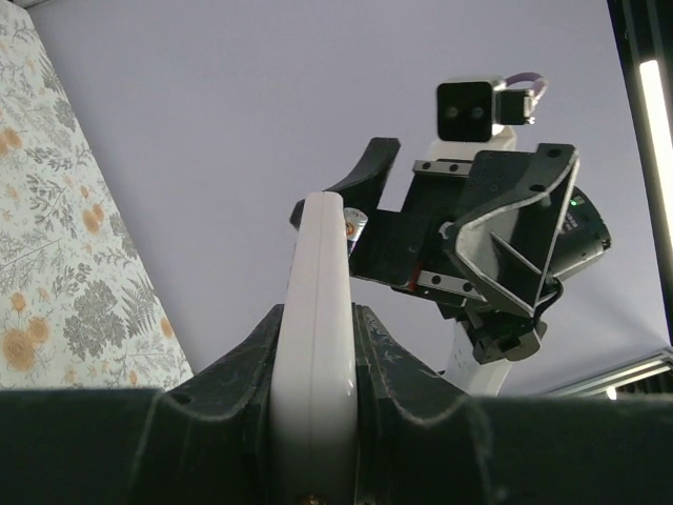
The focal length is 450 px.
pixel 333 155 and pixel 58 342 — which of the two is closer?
pixel 58 342

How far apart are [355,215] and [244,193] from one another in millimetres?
593

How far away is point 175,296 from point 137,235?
0.136 metres

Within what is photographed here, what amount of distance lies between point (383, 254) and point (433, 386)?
0.696 feet

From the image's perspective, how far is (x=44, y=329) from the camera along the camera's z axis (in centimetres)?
51.9

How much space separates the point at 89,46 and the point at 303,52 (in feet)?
1.221

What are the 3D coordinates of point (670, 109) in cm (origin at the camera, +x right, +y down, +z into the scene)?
(160.2, -68.4, 217.3)

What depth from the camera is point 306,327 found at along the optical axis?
0.099 meters

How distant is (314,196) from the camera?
18.4 centimetres

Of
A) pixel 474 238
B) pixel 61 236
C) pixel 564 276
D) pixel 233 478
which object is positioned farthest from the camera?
pixel 61 236

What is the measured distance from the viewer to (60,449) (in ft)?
0.101

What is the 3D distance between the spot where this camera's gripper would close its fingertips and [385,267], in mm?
145

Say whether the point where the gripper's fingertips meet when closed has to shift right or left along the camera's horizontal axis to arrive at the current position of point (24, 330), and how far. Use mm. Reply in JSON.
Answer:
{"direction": "left", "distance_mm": 339}

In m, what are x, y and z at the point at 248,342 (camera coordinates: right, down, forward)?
(-0.021, 0.022, 0.109)

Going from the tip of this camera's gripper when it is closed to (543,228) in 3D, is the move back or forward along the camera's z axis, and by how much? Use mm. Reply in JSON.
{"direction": "forward", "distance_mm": 97}

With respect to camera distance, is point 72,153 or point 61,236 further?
point 72,153

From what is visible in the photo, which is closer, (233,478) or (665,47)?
(233,478)

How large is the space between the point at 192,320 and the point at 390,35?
645 mm

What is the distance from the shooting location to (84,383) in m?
0.554

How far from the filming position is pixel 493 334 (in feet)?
1.230

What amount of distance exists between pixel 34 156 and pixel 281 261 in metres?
0.430

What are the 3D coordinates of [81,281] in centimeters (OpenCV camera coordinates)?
(-35.6, 4.0, 62.3)

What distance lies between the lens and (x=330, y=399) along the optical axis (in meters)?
0.081

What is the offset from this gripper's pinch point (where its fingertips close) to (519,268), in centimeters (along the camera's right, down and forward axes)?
(9.9, -1.2, 8.6)

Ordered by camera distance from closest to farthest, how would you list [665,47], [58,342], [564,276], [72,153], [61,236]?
[564,276] → [58,342] → [61,236] → [72,153] → [665,47]

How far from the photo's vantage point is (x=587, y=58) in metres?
0.812

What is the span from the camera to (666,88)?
215.1 centimetres
